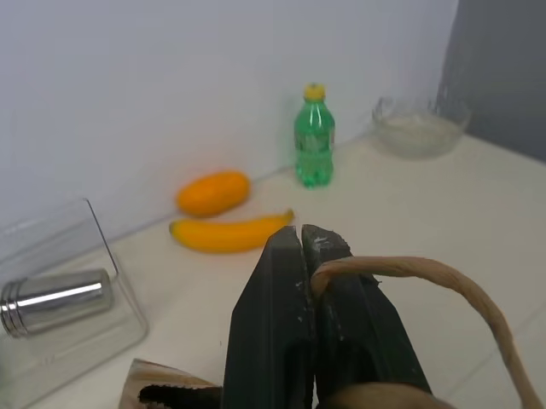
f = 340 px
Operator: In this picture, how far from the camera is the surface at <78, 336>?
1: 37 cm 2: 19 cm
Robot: 1
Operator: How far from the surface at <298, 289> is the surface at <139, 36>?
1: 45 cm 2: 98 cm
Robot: 1
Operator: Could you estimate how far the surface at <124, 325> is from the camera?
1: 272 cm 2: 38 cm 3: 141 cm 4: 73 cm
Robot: 2
